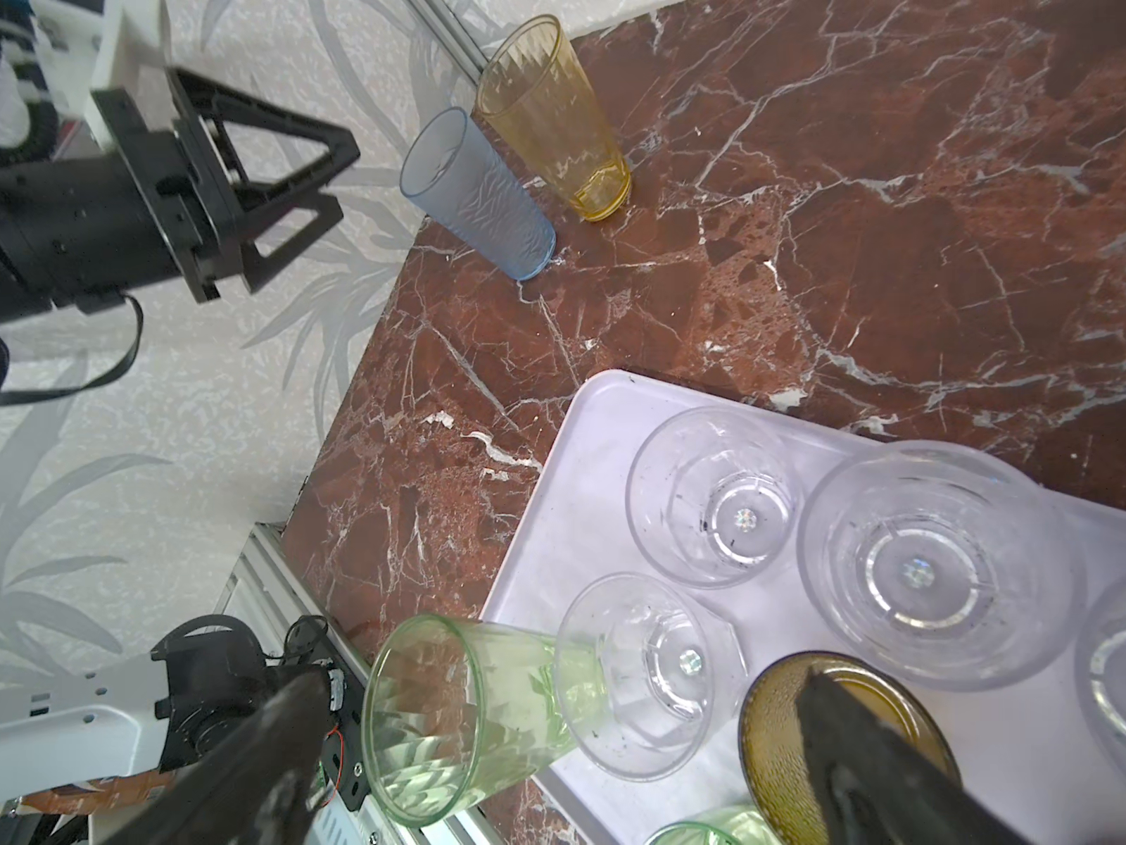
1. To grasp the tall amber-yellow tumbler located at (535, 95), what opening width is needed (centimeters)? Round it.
Around 8 centimeters across.
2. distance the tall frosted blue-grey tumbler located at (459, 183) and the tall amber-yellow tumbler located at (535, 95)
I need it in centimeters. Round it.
9 centimeters or so.
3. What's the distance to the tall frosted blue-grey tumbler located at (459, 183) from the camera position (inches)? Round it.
16 inches, roughly.
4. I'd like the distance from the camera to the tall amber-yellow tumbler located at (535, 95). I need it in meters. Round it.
0.35 meters, roughly.
